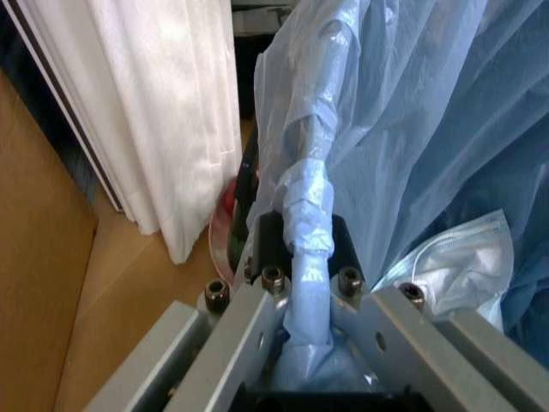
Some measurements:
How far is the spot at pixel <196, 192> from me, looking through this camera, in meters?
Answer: 0.485 meters
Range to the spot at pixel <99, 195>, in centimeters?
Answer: 56.0 centimeters
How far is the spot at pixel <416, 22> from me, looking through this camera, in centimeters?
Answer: 13.1 centimeters
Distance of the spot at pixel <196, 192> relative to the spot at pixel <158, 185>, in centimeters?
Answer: 10.0 centimeters
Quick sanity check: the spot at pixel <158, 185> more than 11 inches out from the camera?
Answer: yes
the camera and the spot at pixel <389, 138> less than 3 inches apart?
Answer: no
